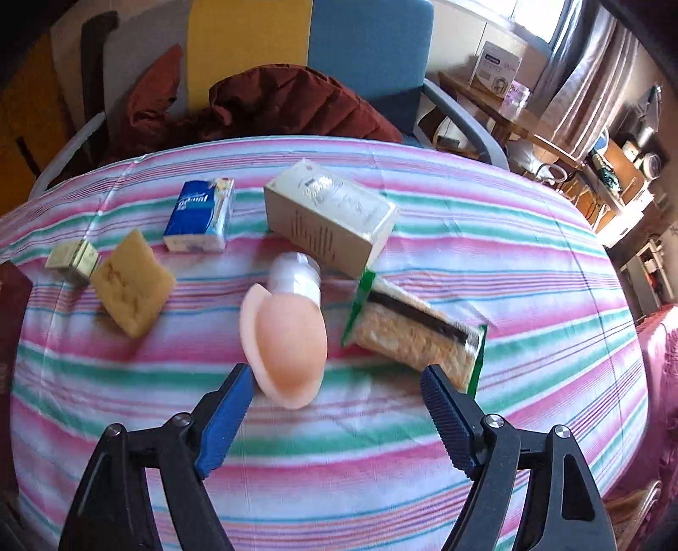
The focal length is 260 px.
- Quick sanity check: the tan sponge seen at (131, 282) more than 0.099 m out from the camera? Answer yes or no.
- Yes
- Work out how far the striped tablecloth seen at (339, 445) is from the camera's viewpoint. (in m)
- ~0.147 m
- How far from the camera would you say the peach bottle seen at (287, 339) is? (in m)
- ~0.132 m
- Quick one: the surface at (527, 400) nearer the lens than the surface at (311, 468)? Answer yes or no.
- No
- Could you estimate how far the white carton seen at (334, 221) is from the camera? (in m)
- ~0.172 m
